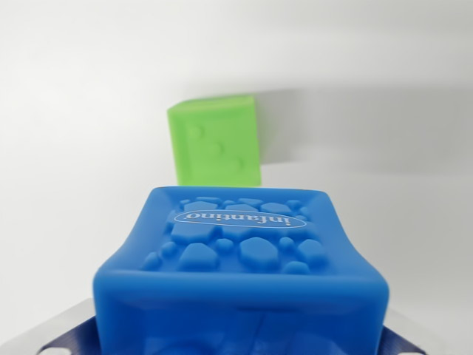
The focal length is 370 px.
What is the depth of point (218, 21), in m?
0.264
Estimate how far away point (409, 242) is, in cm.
30.9
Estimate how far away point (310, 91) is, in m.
0.276
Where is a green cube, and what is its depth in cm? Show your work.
Location: (214, 137)
Edge pixels: (173, 147), (257, 140)
Span in the image = √((257 - 173)² + (147 - 140)²) = 84 px
True span ≈ 5.4 cm
Depth = focal length × true span / span in the image = 370 × 5.4 / 84 = 23.8 cm
